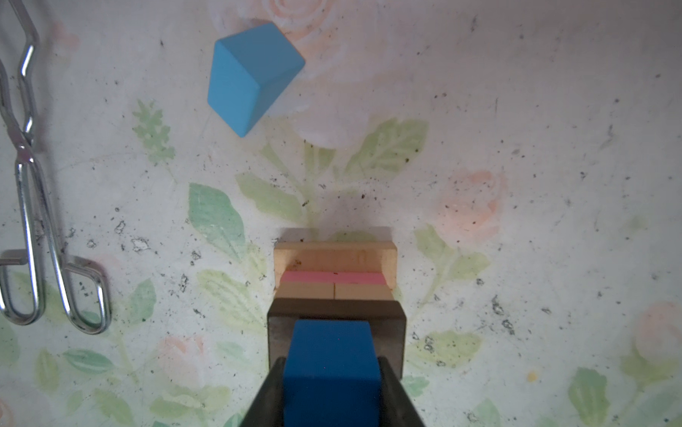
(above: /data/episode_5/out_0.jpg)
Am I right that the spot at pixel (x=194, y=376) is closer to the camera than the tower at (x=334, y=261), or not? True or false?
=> false
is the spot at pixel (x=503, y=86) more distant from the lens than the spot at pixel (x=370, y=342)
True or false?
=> true
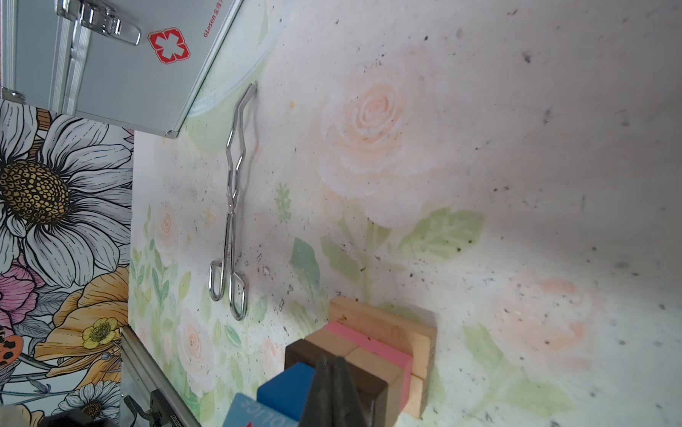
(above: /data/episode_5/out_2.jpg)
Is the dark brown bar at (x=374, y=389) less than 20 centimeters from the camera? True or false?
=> true
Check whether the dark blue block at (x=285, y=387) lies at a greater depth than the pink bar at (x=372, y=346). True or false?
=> false
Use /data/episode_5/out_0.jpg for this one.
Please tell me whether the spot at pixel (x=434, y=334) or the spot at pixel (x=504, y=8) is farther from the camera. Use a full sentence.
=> Of the spot at pixel (x=434, y=334) and the spot at pixel (x=504, y=8), the more remote from the camera is the spot at pixel (x=434, y=334).
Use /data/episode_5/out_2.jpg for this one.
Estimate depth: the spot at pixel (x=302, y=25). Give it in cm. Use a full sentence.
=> The distance between the lens and the spot at pixel (x=302, y=25) is 23.0 centimeters.
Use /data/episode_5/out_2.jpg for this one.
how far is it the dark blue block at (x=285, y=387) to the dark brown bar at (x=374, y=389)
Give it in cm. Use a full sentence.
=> The estimated distance from the dark brown bar at (x=374, y=389) to the dark blue block at (x=285, y=387) is 4.2 centimeters.
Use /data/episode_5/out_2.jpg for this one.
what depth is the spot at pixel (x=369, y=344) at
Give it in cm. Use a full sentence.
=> Seen from the camera, the spot at pixel (x=369, y=344) lies at a depth of 15.9 centimeters.
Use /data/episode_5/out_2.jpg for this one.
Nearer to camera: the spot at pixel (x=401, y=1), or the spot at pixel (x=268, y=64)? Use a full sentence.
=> Of the spot at pixel (x=401, y=1) and the spot at pixel (x=268, y=64), the lower depth value goes to the spot at pixel (x=401, y=1).
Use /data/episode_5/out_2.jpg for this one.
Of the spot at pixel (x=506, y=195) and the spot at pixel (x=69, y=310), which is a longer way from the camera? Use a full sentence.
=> Measured from the camera, the farther of the spot at pixel (x=506, y=195) and the spot at pixel (x=69, y=310) is the spot at pixel (x=69, y=310).
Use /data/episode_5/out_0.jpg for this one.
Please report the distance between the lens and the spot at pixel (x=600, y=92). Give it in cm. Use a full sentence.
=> Along the camera's viewing axis, the spot at pixel (x=600, y=92) is 15.5 centimeters out.
